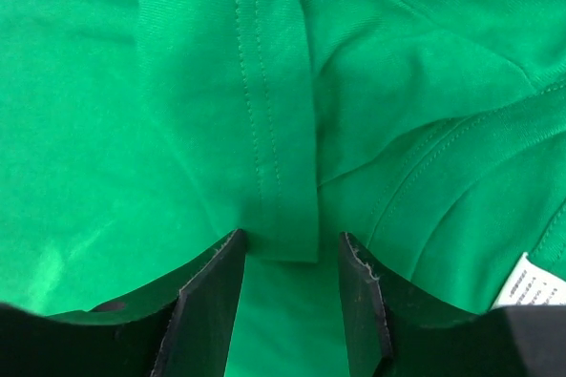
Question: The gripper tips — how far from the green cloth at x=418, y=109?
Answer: Approximately 7.0 cm.

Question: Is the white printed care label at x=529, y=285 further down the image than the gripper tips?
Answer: Yes.

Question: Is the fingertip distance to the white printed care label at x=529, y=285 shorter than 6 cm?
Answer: No.

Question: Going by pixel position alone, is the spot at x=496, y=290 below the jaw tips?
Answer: Yes.

